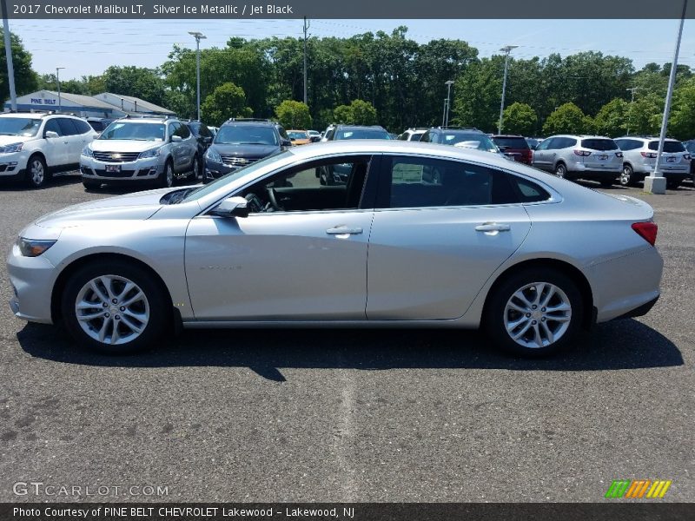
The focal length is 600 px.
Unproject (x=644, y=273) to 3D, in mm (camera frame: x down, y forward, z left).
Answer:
(104, 4594, -2286)

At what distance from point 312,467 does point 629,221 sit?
10.2 feet

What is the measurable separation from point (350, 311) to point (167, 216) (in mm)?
1527

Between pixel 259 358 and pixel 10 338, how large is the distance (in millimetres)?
2012

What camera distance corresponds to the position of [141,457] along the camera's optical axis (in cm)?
314

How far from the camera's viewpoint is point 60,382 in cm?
398

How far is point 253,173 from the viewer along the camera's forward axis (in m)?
4.61

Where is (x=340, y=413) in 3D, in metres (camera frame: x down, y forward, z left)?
(0.94, 3.67, 0.05)

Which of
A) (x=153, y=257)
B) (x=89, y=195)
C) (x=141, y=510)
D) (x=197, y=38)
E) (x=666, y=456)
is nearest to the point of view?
(x=141, y=510)

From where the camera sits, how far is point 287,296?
438cm

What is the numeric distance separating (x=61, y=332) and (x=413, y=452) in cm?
317

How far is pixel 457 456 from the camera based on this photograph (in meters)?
3.24

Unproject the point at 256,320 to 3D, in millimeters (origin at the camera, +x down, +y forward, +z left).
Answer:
(448, 4422, 673)

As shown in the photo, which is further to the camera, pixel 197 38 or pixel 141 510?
pixel 197 38

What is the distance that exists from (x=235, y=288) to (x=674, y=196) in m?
17.7

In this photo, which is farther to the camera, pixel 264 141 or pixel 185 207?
pixel 264 141

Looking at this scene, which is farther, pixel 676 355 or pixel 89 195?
pixel 89 195

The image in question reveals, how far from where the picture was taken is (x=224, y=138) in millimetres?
14281

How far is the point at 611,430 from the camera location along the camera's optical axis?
3.58 metres

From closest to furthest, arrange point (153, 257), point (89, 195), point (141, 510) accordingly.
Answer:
point (141, 510)
point (153, 257)
point (89, 195)

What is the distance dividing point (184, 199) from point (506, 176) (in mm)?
2539

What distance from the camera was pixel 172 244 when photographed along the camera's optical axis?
4.29 metres

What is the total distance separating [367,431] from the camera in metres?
3.48
